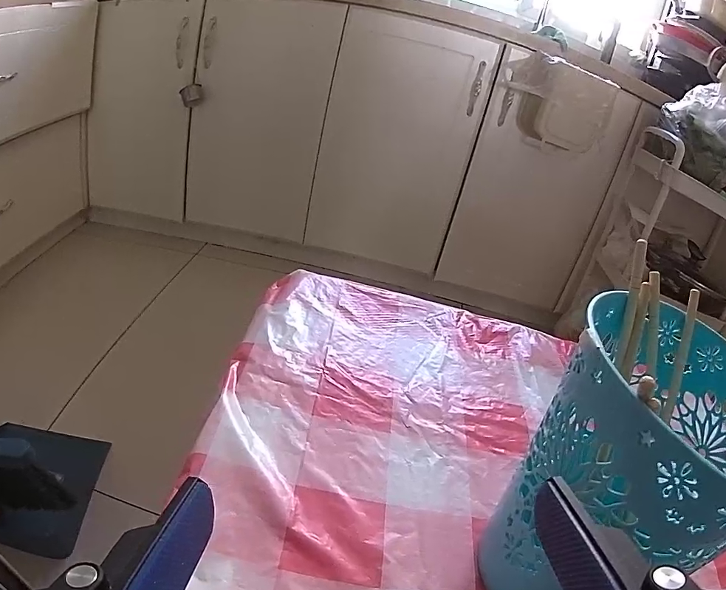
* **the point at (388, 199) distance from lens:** 46.3 inches.
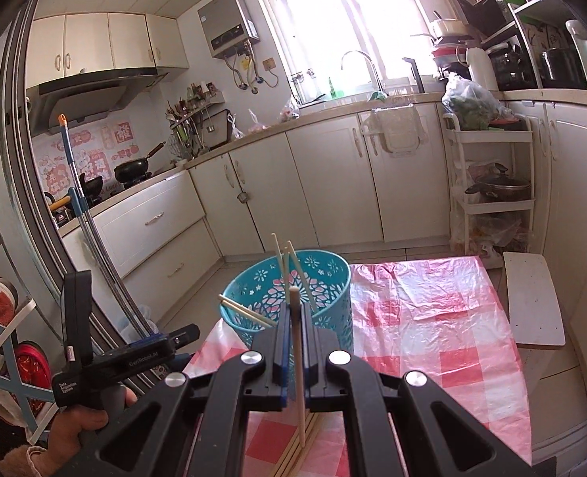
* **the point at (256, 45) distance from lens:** 54.7 inches.
